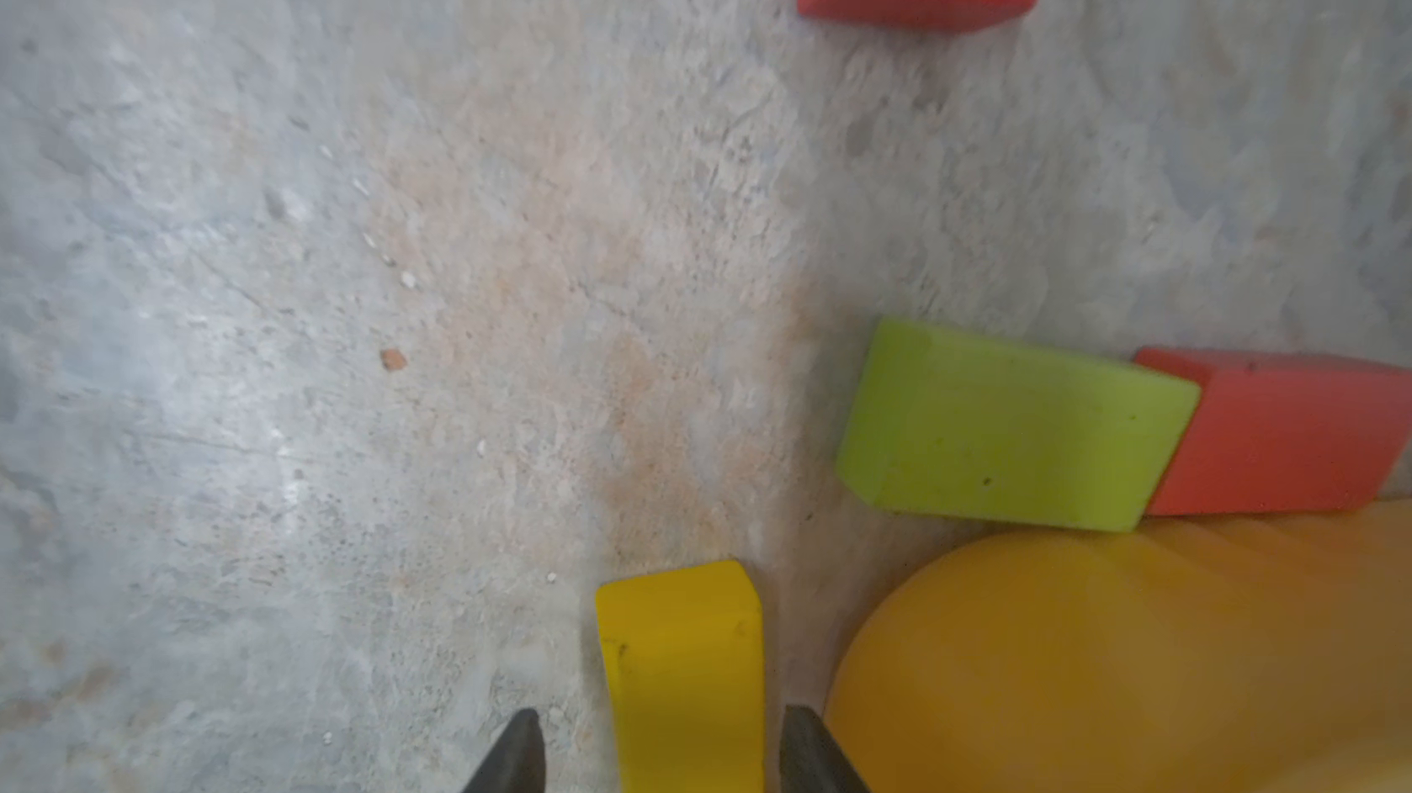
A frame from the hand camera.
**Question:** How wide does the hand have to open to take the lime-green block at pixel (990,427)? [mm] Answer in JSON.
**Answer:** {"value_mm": 31}

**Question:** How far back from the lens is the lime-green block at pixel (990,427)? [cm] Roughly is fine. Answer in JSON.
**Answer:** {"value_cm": 10}

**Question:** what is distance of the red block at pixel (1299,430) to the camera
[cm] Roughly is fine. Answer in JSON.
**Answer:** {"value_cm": 11}

